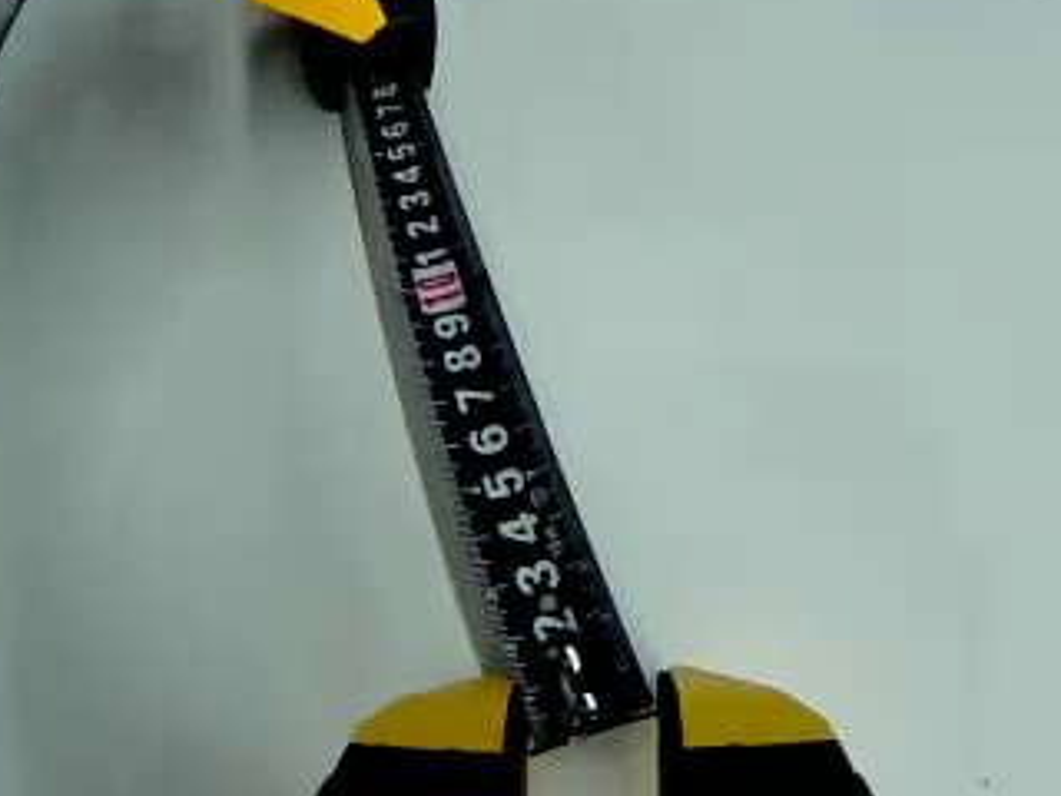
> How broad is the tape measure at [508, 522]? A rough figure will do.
About 1 in across.
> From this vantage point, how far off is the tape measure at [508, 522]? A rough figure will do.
Roughly 5 in.
